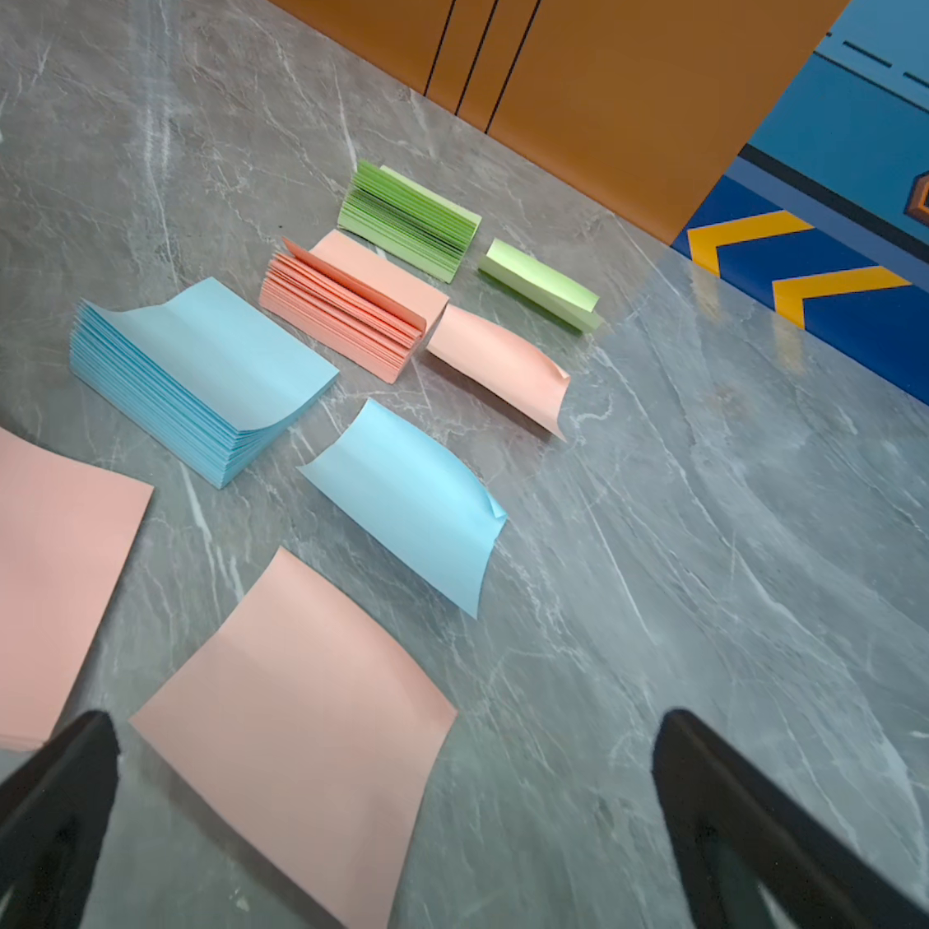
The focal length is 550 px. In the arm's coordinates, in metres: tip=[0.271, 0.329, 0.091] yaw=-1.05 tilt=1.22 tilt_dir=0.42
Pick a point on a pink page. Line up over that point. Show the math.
Pink page: at (296, 711)
Going straight down, the gripper lands at: (309, 824)
Error right in the image: about -0.007 m
Error up in the image: about 0.026 m
Image right, in the arm's axes = (cos(yaw), sin(yaw)) = (cos(-1.05), sin(-1.05)) = (0.498, -0.867)
Image up, in the arm's axes = (-sin(yaw), cos(yaw)) = (0.867, 0.498)
Move = error right * image right + error up * image up = -0.007 * (0.498, -0.867) + 0.026 * (0.867, 0.498) = (0.019, 0.019) m
Goal = tip + move = (0.271, 0.329) + (0.019, 0.019) = (0.290, 0.348) m
Length of the move = sqrt(0.019^2 + 0.019^2) = 0.027 m
Lined up to begin with (within 0.02 m)? 0.027 >= 0.02, so no
